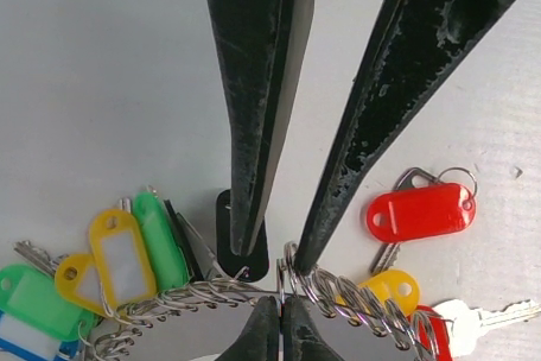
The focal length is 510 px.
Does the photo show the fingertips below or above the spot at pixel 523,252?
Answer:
below
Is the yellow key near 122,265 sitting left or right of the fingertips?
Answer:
left
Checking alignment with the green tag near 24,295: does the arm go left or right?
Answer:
left
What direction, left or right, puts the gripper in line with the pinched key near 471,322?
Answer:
right
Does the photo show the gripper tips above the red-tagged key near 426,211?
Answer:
no
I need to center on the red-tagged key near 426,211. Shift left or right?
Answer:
right
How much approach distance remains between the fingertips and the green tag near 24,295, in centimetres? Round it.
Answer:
5
